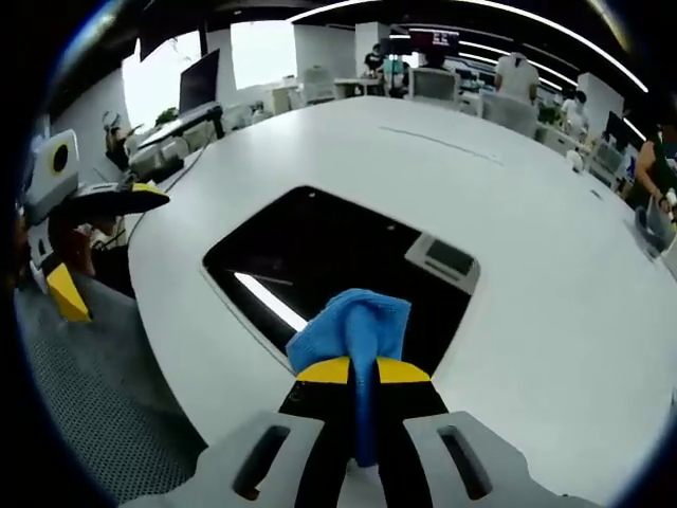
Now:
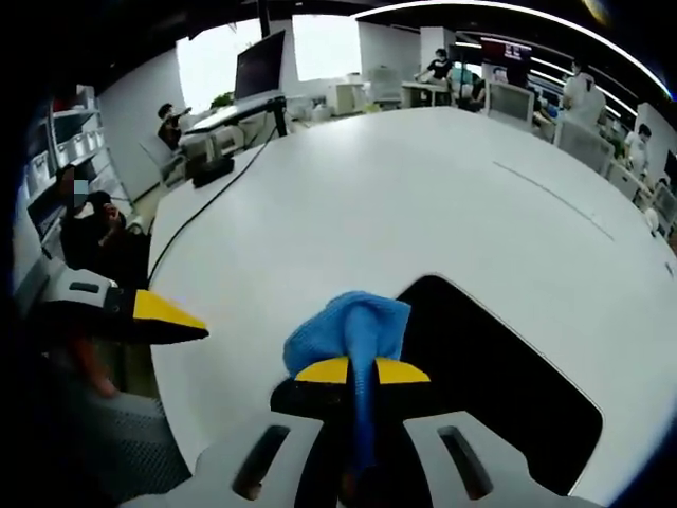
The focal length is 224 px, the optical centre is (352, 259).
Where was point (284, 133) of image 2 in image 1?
[224, 136]
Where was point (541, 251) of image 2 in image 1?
[400, 169]
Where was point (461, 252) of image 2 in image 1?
[328, 176]
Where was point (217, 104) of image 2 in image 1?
[161, 120]
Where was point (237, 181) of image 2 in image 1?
[186, 174]
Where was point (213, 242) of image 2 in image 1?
[173, 207]
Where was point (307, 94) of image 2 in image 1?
[245, 102]
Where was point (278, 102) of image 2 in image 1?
[217, 111]
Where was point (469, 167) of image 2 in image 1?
[357, 134]
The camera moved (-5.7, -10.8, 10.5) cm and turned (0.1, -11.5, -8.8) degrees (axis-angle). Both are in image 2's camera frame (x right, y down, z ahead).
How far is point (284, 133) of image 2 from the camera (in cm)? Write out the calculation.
In image 1: (224, 136)
Lens distortion: too large to triangulate
Depth by eye ~ 74.0 cm
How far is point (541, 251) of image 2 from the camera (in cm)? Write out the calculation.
In image 1: (400, 169)
Lens distortion: too large to triangulate
Depth by eye ~ 18.2 cm
